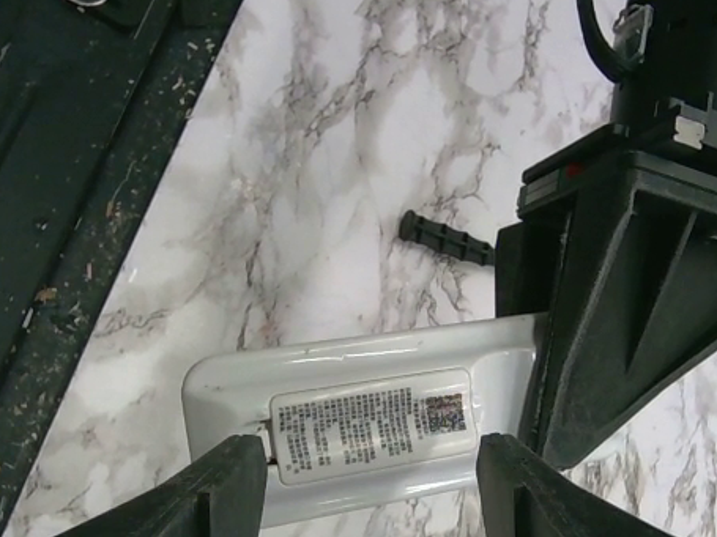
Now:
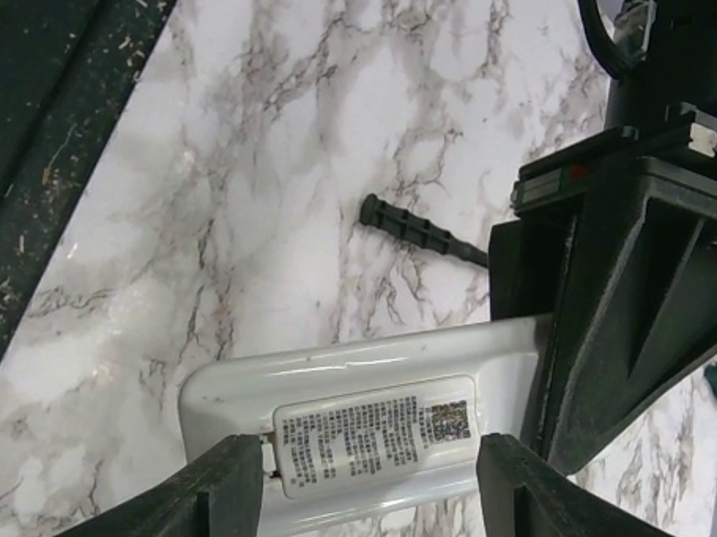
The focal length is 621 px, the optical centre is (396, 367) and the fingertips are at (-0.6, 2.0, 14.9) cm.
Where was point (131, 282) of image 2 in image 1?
[185, 302]
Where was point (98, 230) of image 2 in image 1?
[155, 256]
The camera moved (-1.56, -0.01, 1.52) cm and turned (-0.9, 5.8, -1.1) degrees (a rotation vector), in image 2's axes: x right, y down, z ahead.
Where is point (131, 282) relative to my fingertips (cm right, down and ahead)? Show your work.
In image 1: (185, 302)
Lens distortion: small, but there's too little parallax to triangulate reliably
Depth: about 33.5 cm
Right of the camera = (x - centre x) * depth / focal length = (131 - 396) * 33.5 / 621 = -14.3 cm
Down from the camera = (y - centre y) * depth / focal length = (282 - 367) * 33.5 / 621 = -4.6 cm
From the fingertips = (right, down, depth) - fingertips = (-14.3, -4.6, 33.5) - (-0.6, 2.0, 14.9) = (-13.7, -6.6, 18.6) cm
Between the fingers? no
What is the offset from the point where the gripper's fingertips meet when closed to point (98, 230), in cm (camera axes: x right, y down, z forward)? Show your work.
In image 1: (155, 256)
Lens distortion: small, but there's too little parallax to triangulate reliably
Depth: about 32.6 cm
Right of the camera: about -15.8 cm
Down from the camera: about -7.2 cm
From the fingertips = (right, down, depth) - fingertips = (-15.8, -7.2, 32.6) - (-0.6, 2.0, 14.9) = (-15.2, -9.2, 17.7) cm
Between the fingers? no
